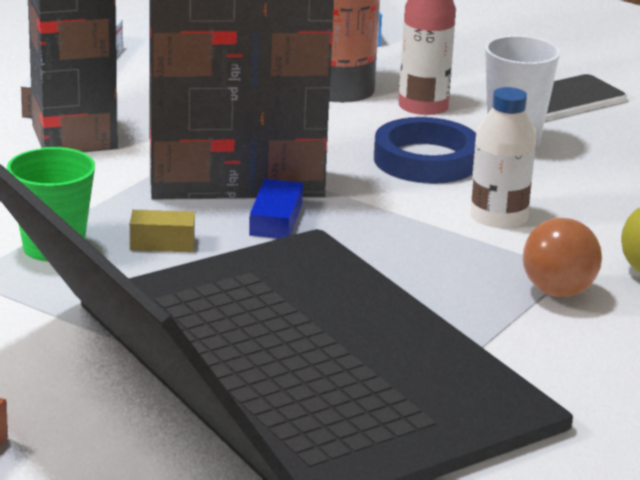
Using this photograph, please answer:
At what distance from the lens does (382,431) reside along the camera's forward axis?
53.48 inches

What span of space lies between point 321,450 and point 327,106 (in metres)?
0.440

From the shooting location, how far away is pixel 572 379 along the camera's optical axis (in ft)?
4.792

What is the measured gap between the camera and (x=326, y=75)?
5.471ft

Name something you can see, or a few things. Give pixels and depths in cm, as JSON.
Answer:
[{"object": "laptop", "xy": [303, 356], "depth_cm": 144.7}]

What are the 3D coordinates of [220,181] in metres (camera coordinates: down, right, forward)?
(-0.053, -0.091, 1.705)

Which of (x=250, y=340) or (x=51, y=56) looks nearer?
(x=250, y=340)

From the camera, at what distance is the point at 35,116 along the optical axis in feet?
5.947

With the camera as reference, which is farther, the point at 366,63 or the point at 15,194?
the point at 366,63

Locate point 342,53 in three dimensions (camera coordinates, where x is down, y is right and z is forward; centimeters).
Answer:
(-19.0, 2.3, 190.0)

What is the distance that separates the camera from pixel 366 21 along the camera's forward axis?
1.893 metres

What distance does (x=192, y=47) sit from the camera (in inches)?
64.62

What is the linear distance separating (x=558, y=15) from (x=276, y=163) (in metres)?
0.604

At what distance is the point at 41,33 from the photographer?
1726 mm

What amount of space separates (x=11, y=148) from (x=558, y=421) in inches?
26.27

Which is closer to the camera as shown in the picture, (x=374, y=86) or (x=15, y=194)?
(x=15, y=194)

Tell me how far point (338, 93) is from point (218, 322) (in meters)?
0.494

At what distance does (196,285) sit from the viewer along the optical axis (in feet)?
5.062
